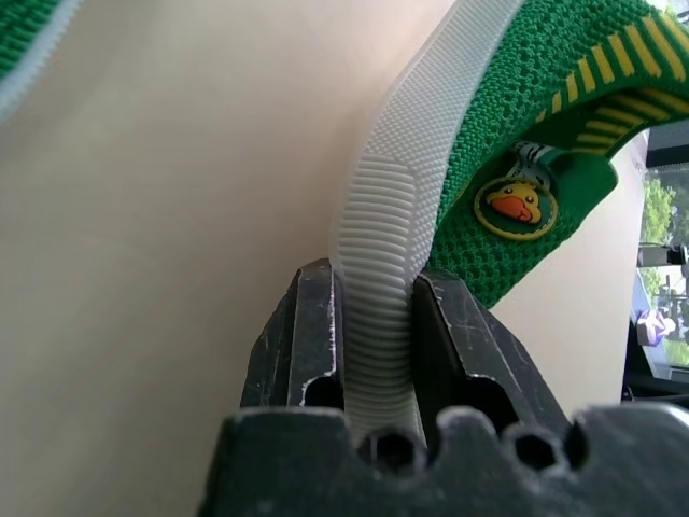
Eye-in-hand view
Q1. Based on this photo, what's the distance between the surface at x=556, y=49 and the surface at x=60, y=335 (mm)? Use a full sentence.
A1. A string stretched from the surface at x=556, y=49 to the surface at x=60, y=335 would measure 140 millimetres.

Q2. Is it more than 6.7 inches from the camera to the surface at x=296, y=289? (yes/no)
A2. No

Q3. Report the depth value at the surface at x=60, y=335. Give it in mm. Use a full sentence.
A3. The estimated depth of the surface at x=60, y=335 from the camera is 89 millimetres.

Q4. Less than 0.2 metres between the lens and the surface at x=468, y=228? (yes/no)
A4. Yes

